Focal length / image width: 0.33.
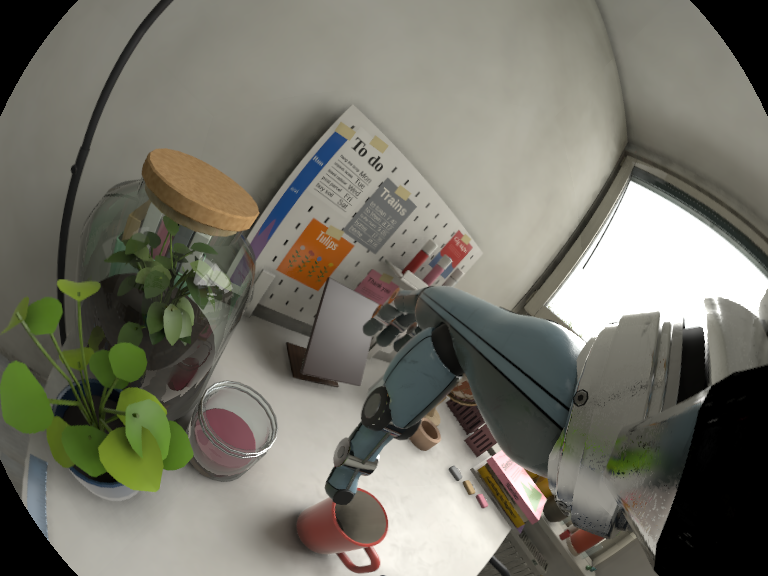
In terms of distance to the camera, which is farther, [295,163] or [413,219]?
[413,219]

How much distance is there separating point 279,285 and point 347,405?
29.4 centimetres

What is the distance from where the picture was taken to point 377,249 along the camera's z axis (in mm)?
550

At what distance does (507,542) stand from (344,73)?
4.718 ft

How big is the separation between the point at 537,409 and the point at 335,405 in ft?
1.639

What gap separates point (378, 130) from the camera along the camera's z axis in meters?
0.401

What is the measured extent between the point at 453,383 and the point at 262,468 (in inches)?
12.60

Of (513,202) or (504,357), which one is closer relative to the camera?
(504,357)

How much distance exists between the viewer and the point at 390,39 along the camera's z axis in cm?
31.4

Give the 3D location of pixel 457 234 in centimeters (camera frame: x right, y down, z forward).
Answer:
(18.9, -13.7, 62.2)

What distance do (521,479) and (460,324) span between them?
80.8 centimetres

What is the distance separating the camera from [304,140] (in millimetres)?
384

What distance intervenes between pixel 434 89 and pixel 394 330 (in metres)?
0.492

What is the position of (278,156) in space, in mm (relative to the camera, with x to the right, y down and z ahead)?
(-187, -233, 381)

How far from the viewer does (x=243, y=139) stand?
0.336 m

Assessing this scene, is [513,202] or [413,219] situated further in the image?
[513,202]

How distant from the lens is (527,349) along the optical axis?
2.40 inches

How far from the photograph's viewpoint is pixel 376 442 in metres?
0.111

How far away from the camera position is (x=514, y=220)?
2.397ft

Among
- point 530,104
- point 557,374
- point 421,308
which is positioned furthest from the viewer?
point 530,104

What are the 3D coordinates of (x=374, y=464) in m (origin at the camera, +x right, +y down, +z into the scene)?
(-0.005, 0.094, 0.112)

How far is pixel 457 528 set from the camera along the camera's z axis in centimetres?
34.3

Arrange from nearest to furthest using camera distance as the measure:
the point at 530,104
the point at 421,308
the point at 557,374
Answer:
the point at 557,374 → the point at 421,308 → the point at 530,104
